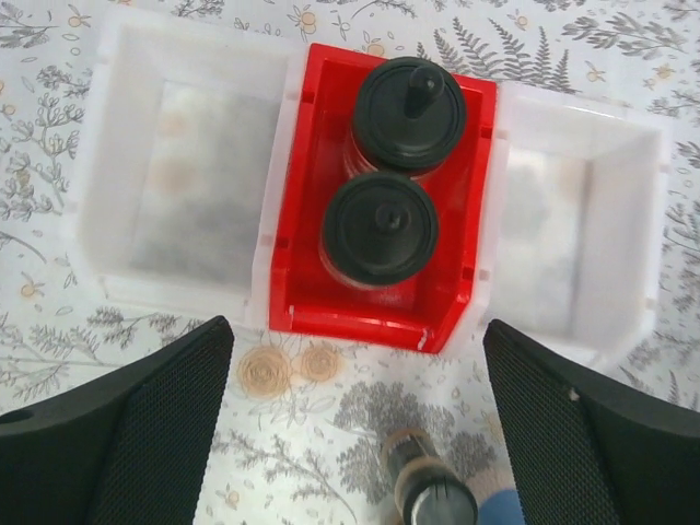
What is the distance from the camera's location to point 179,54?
307 millimetres

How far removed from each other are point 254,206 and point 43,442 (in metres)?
0.301

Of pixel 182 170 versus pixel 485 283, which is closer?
pixel 485 283

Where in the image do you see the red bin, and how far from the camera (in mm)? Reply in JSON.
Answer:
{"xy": [371, 324], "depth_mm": 311}

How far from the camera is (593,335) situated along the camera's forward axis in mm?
336

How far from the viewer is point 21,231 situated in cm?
34.6

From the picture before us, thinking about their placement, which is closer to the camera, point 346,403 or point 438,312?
point 438,312

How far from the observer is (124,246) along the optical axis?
333 mm

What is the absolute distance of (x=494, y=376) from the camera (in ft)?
0.454

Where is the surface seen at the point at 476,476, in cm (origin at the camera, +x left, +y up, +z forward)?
(-9.7, -16.4, 35.3)

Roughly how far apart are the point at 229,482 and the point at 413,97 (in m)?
0.292

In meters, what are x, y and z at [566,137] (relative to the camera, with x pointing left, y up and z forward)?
(-0.158, 0.091, 0.337)

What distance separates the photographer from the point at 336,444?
1.145 ft

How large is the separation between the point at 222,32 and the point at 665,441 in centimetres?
30.1

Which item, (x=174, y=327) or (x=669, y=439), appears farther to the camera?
(x=174, y=327)

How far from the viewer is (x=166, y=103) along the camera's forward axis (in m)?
0.356

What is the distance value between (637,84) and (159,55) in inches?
14.68

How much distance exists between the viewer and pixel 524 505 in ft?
0.374
